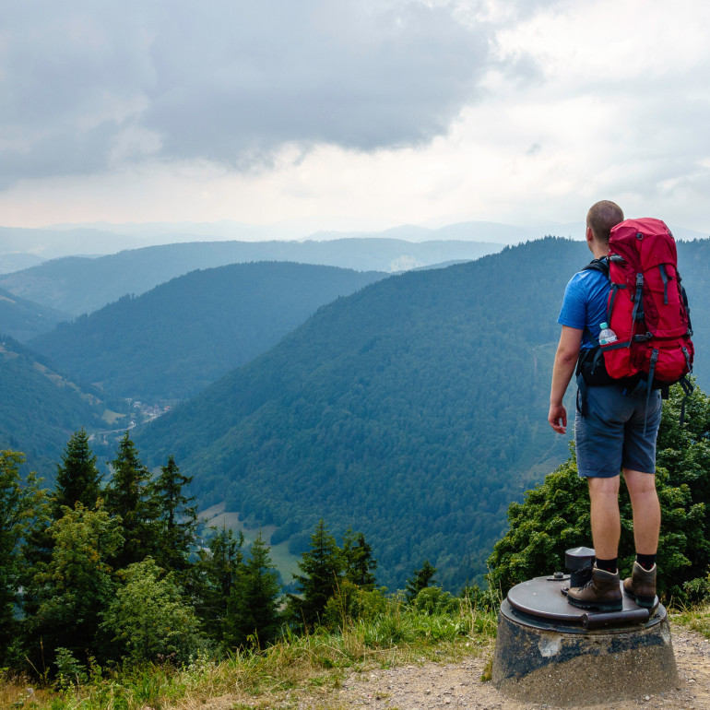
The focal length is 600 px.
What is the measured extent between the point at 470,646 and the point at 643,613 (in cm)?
182

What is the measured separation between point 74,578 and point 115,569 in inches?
178

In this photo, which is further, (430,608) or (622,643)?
(430,608)

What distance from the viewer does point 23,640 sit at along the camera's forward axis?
23297mm

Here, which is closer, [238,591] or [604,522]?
[604,522]

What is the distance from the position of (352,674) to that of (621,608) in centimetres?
222

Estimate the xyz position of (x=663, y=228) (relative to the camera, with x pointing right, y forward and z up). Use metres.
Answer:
(2.04, 3.97, 0.84)

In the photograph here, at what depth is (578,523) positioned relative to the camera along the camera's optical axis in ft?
60.9

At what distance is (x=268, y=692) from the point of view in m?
4.72

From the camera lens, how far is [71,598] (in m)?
22.6

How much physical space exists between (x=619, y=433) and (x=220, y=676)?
12.1 feet

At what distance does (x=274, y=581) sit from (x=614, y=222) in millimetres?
29196

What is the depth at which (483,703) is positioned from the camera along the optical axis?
14.0ft

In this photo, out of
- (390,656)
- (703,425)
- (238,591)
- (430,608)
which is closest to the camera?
(390,656)

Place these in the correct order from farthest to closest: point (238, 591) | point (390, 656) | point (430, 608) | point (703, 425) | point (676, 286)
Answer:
point (238, 591) > point (703, 425) > point (430, 608) > point (390, 656) > point (676, 286)

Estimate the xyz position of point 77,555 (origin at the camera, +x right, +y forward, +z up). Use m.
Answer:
(-10.55, 22.84, -7.64)

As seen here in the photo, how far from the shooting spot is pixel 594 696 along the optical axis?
159 inches

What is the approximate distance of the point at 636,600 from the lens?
14.7 feet

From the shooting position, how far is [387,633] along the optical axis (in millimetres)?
5738

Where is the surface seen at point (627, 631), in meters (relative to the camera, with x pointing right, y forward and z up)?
(1.91, 4.20, -1.94)

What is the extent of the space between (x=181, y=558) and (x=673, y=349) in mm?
34099

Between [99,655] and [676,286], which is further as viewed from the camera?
[99,655]

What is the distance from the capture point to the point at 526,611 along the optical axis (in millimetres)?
4500
